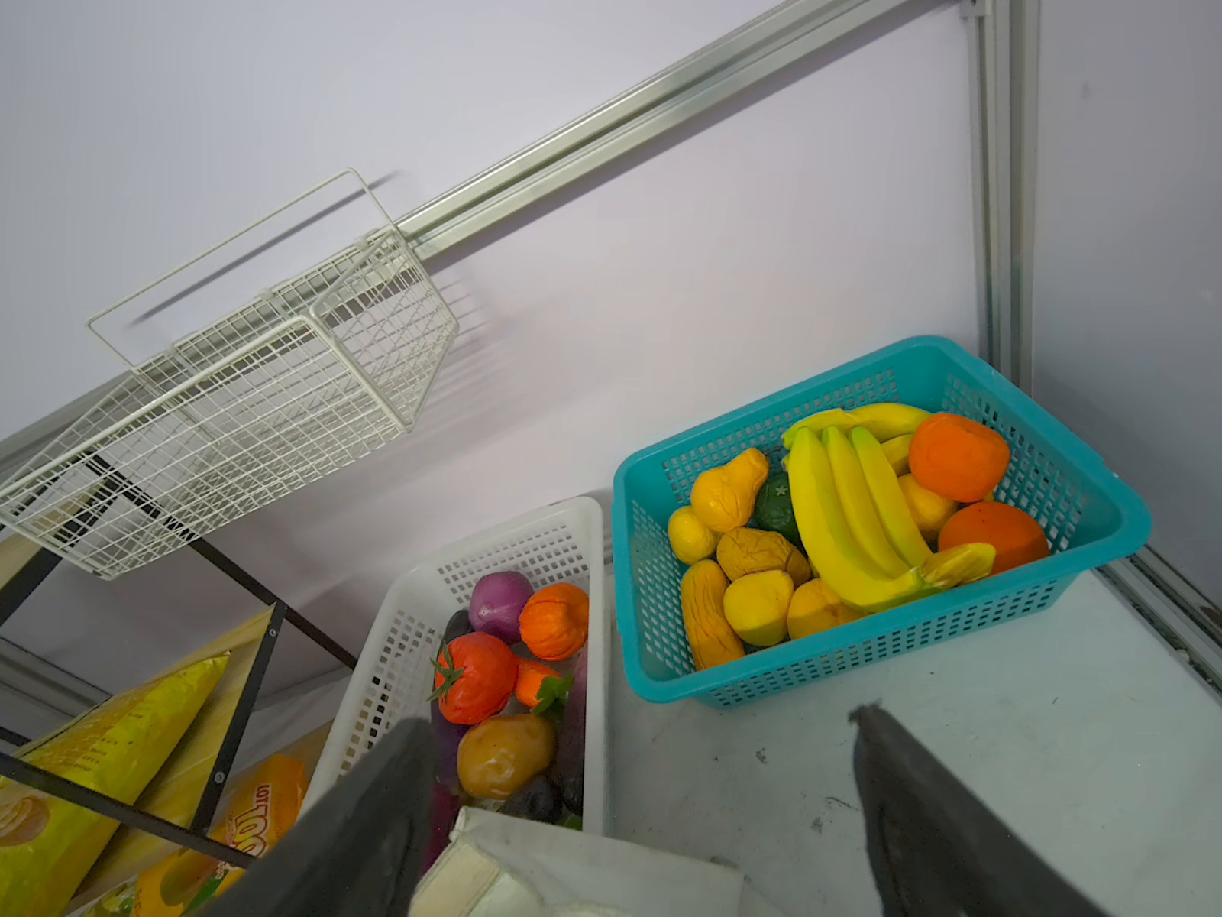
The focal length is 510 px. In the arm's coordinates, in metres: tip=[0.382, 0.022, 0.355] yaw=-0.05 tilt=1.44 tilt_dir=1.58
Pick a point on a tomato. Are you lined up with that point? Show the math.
Tomato: at (475, 674)
Where the gripper would land if it went straight down: below the picture
Error right in the picture ≈ -0.263 m
Error up in the picture ≈ 0.216 m
Picture right, in the arm's axes = (cos(yaw), sin(yaw)) = (cos(-0.05), sin(-0.05)) = (0.999, -0.050)
Picture up, in the arm's axes = (-sin(yaw), cos(yaw)) = (0.050, 0.999)
Move = error right · picture right + error up · picture up = -0.263 · (0.999, -0.050) + 0.216 · (0.050, 0.999) = (-0.252, 0.229) m
New position = tip + move = (0.382, 0.022) + (-0.252, 0.229) = (0.130, 0.251) m
Distance to move = √((-0.252)² + 0.229²) = 0.341 m
Lined up (within 0.02 m)? 0.341 ≥ 0.02, so no
